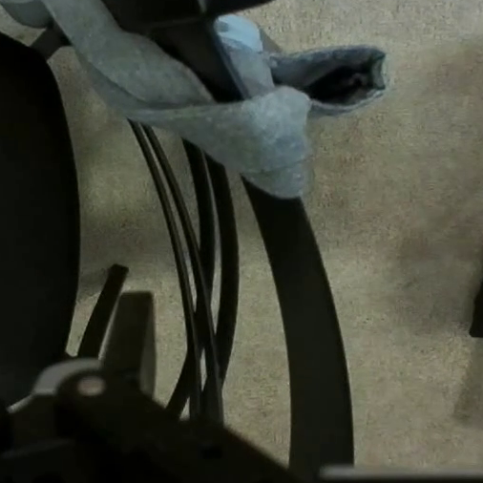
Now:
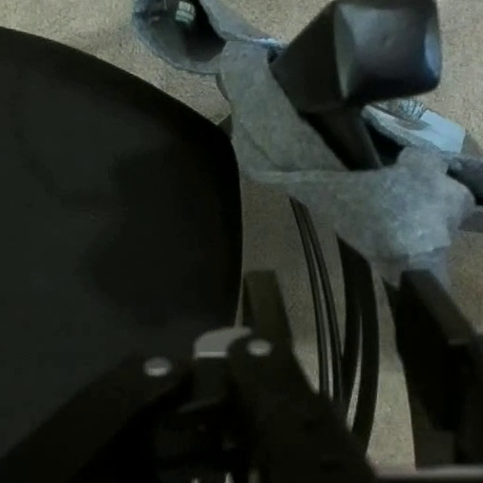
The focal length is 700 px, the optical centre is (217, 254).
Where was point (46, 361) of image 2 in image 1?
out of view
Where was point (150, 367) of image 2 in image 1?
on the gripper
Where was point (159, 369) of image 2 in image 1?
on the gripper
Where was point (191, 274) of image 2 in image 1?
[29, 201]
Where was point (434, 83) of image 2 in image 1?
out of view
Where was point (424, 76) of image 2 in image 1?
out of view
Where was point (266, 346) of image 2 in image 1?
on the gripper
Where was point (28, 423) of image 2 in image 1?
out of view
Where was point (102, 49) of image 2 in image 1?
out of view
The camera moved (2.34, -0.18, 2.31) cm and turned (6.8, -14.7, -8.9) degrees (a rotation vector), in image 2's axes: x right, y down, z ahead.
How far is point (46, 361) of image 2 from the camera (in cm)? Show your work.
Match in image 1: out of view, so can't triangulate
Estimated depth ≈ 65.7 cm
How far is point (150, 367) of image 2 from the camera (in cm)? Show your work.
Match in image 1: it moves with the camera, so can't triangulate
Estimated depth ≈ 12.0 cm
